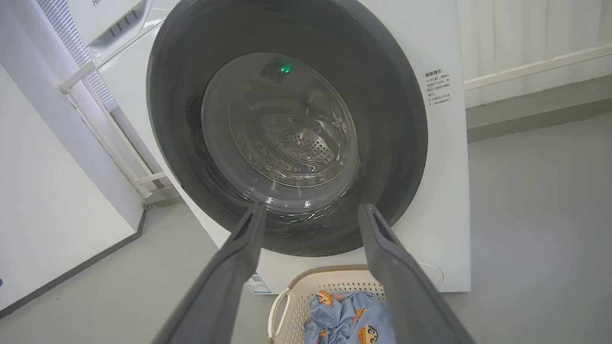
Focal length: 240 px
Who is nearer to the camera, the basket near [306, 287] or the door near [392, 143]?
the door
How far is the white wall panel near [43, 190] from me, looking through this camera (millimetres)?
~1092 mm
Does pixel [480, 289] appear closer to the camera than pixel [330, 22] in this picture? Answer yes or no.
no
